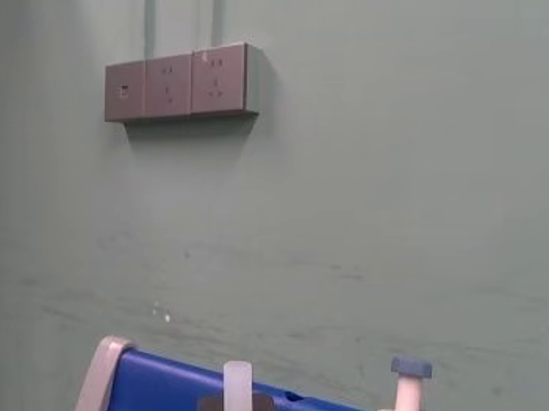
Which one's nearer, the wall located at column 394, row 44 or the surface at column 0, row 282? Answer: the wall located at column 394, row 44
Is the surface at column 39, row 150 at a shallower depth than the surface at column 276, row 180? Answer: no
Please verify whether the lens is less than 30 inches from the surface at column 11, row 357. Answer: no
Would you say the surface at column 3, row 194 or the surface at column 221, row 11 is farther from the camera? Answer: the surface at column 3, row 194
